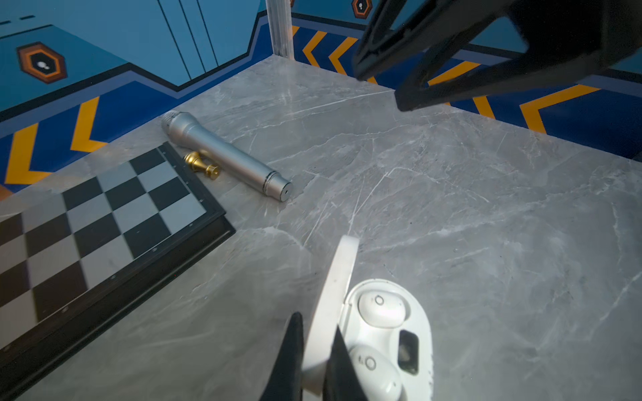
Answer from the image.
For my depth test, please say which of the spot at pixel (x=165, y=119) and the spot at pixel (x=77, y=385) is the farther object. The spot at pixel (x=165, y=119), by depth.
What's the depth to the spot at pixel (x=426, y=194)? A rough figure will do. 11 inches from the camera.
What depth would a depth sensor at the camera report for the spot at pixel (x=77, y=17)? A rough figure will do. It's about 12 inches away.
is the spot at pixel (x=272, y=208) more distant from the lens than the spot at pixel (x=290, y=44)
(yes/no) No
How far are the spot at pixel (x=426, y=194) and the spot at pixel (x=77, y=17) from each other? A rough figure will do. approx 21 inches
